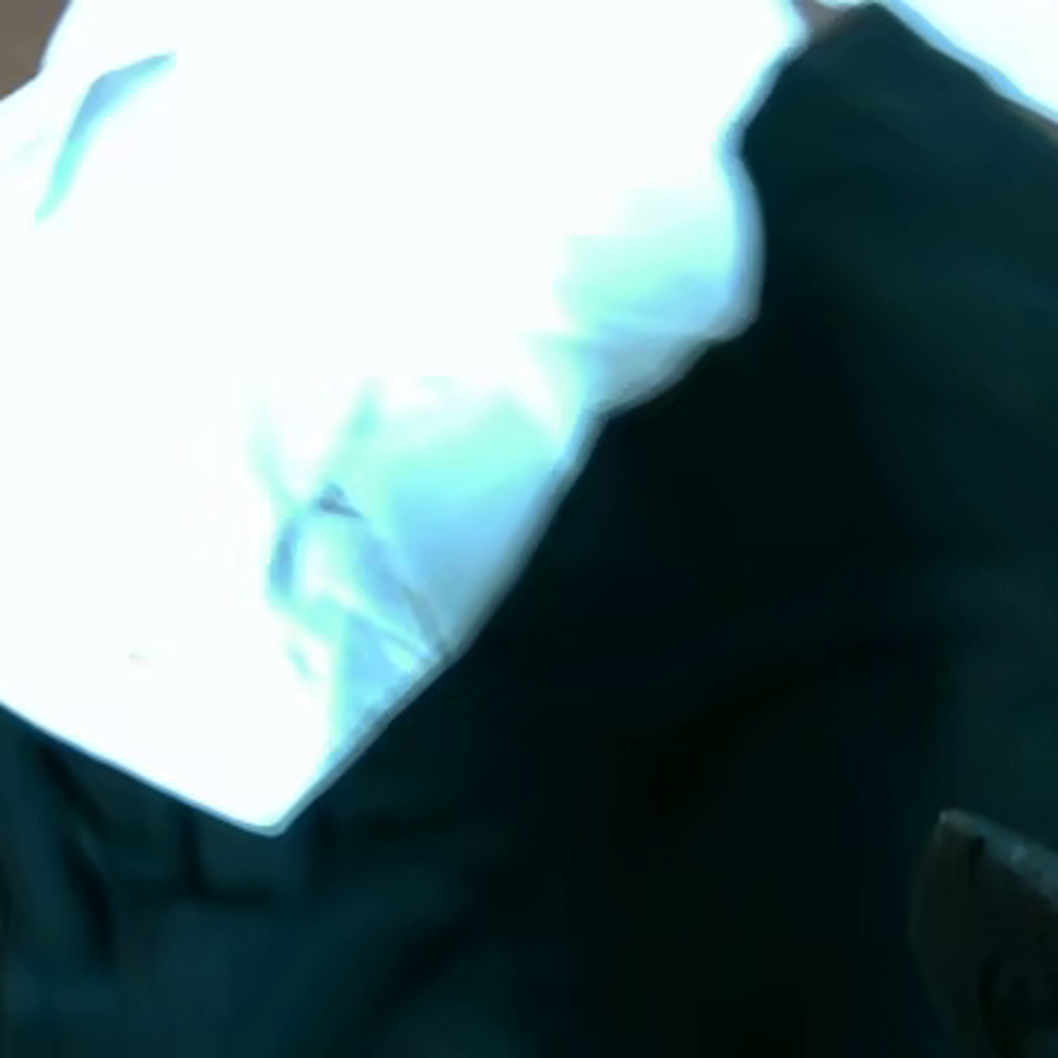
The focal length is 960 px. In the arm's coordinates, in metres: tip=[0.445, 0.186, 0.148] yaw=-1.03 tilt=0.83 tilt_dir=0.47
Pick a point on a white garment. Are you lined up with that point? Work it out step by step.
White garment: at (304, 260)
Going straight down, the gripper lands at: (409, 886)
Error right in the image ≈ -0.036 m
Error up in the image ≈ 0.167 m
Image right, in the arm's axes = (cos(yaw), sin(yaw)) = (cos(-1.03), sin(-1.03)) = (0.515, -0.857)
Image up, in the arm's axes = (-sin(yaw), cos(yaw)) = (0.857, 0.515)
Move = error right × image right + error up × image up = -0.036 × (0.515, -0.857) + 0.167 × (0.857, 0.515) = (0.125, 0.117) m
Target = tip + move = (0.445, 0.186) + (0.125, 0.117) = (0.570, 0.303) m
Distance to move = √(0.125² + 0.117²) = 0.171 m
Lined up (within 0.02 m)? 0.171 ≥ 0.02, so no
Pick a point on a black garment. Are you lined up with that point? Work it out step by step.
Black garment: at (874, 612)
Going straight down, the gripper lands at: (409, 886)
Error right in the image ≈ 0.118 m
Error up in the image ≈ 0.069 m
Image right, in the arm's axes = (cos(yaw), sin(yaw)) = (cos(-1.03), sin(-1.03)) = (0.515, -0.857)
Image up, in the arm's axes = (-sin(yaw), cos(yaw)) = (0.857, 0.515)
Move = error right × image right + error up × image up = 0.118 × (0.515, -0.857) + 0.069 × (0.857, 0.515) = (0.120, -0.066) m
Target = tip + move = (0.445, 0.186) + (0.120, -0.066) = (0.565, 0.120) m
Distance to move = √(0.120² + (-0.066)²) = 0.137 m
Lined up (within 0.02 m)? 0.137 ≥ 0.02, so no
